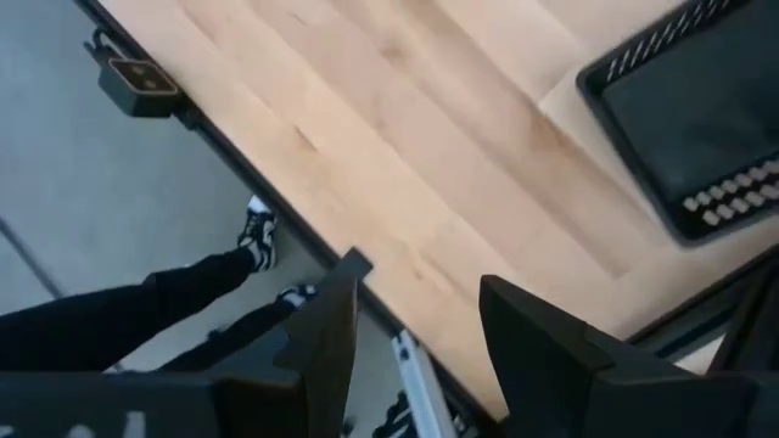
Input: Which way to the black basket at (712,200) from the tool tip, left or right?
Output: right
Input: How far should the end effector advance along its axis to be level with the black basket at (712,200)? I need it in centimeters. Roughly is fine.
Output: about 12 cm
